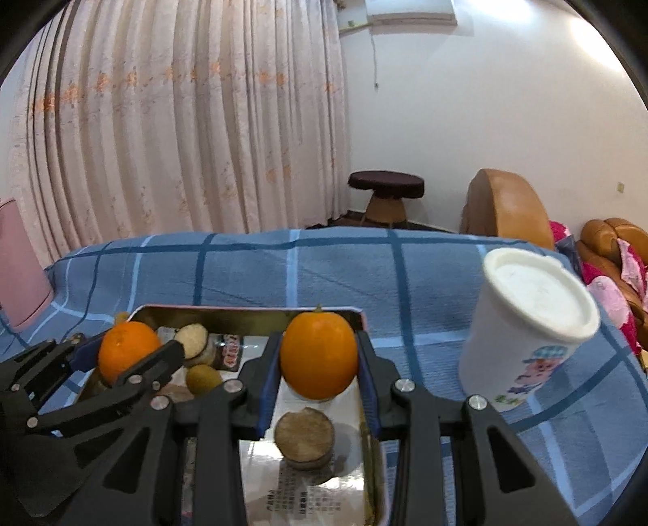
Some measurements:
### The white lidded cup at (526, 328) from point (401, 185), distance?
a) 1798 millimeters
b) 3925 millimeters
a)

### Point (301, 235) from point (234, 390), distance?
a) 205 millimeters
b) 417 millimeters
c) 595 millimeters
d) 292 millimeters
a)

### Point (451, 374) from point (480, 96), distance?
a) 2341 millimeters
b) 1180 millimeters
a)

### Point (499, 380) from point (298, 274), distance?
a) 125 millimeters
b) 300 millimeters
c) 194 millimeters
c)

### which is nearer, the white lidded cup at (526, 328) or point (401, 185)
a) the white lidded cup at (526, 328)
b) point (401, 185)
a)

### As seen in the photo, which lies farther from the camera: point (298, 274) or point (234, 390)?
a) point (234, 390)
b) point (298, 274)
b)

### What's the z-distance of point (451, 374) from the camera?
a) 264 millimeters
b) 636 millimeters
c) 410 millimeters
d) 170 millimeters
d)

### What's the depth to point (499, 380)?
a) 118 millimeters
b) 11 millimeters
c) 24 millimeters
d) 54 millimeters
a)

